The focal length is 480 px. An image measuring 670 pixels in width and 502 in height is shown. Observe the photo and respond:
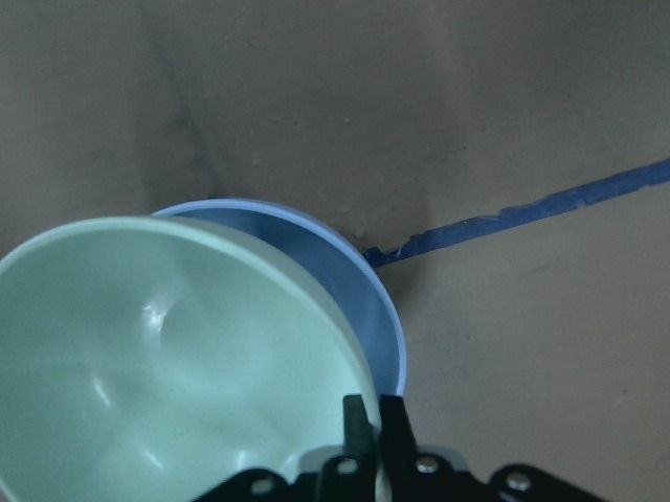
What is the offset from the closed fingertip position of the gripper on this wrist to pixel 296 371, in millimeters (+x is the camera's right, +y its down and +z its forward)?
(-28, -12, 28)

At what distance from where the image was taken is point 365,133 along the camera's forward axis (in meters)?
0.21

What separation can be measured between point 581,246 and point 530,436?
0.358 ft

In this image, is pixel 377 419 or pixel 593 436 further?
pixel 593 436

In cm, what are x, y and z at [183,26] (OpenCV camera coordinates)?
(-6.8, -9.5, 20.7)

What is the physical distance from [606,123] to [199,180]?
0.18m

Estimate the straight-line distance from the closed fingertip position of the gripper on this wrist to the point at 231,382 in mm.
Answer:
70

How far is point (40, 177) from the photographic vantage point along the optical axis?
235 mm

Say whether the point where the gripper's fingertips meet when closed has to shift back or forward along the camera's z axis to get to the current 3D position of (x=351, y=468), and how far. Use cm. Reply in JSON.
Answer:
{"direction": "back", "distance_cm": 4.8}

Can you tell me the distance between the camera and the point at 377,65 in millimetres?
205

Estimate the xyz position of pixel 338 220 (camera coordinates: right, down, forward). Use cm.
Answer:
(-0.1, -1.3, 22.9)

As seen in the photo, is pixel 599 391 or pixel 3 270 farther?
pixel 599 391

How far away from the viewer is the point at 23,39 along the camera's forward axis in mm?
214

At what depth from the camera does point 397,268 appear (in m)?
0.23

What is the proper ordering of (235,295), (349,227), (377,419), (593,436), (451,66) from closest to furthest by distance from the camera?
(377,419) → (235,295) → (451,66) → (349,227) → (593,436)

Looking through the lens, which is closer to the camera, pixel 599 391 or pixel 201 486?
pixel 201 486

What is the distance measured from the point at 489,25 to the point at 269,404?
0.18 metres

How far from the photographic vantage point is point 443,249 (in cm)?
22.9

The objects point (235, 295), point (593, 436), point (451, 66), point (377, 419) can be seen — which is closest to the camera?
point (377, 419)

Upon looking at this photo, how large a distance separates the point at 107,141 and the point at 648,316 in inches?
10.65

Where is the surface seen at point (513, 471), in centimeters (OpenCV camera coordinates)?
(3.8, 5.0, 10.8)

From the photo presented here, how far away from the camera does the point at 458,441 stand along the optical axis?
265mm

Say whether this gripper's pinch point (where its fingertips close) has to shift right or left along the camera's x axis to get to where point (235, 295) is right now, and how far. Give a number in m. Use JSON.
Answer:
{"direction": "left", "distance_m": 0.051}

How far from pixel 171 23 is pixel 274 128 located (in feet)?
0.20

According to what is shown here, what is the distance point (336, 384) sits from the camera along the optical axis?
17.3cm

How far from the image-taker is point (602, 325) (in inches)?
9.28

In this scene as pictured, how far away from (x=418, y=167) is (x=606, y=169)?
0.269 ft
